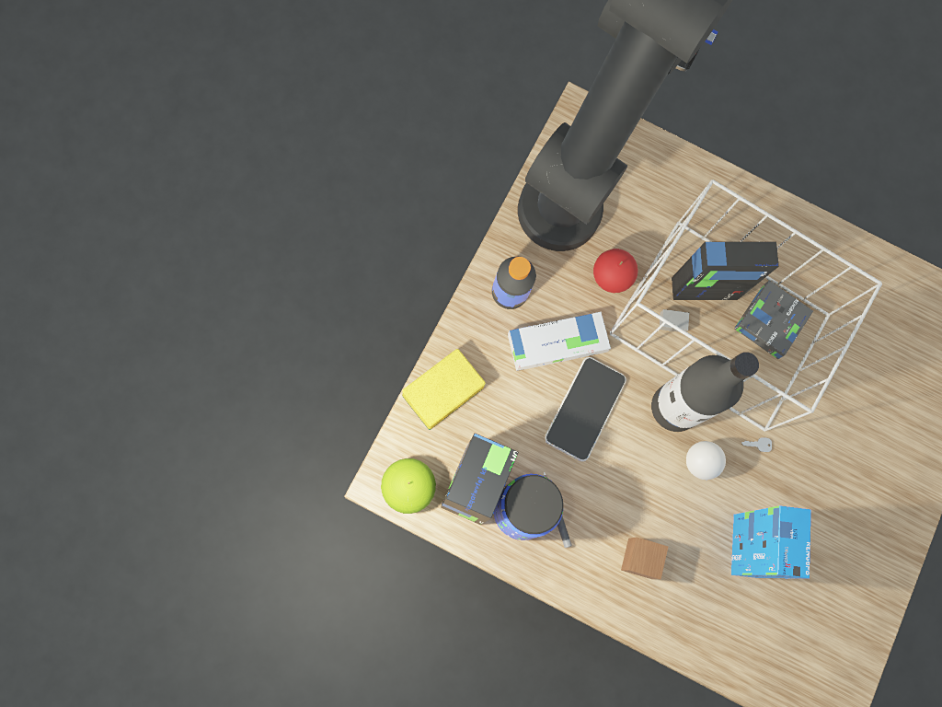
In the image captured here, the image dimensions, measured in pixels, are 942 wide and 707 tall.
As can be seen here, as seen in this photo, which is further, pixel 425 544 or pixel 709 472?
pixel 425 544

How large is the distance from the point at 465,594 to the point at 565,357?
79.9 centimetres

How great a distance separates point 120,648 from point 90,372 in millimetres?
585

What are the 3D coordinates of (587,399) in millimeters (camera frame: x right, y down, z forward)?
(175, 68, 1433)

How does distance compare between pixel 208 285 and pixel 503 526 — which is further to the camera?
pixel 208 285

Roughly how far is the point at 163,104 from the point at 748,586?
1.67 metres

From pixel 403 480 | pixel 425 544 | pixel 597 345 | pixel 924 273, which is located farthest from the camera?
pixel 425 544

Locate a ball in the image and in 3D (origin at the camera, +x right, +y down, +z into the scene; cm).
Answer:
(706, 460), at (33.9, 15.5, 137.8)

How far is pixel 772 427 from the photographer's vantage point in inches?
55.88

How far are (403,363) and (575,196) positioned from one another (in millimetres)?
892

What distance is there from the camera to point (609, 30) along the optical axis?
46.71 inches

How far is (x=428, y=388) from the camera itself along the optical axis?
4.545 feet

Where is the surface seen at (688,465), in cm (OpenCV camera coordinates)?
(31.9, 16.4, 139.9)

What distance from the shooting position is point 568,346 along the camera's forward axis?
4.697ft

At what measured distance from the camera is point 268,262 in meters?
2.16

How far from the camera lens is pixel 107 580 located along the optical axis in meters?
1.98

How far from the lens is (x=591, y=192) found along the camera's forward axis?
1.31 metres

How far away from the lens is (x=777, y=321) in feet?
4.80
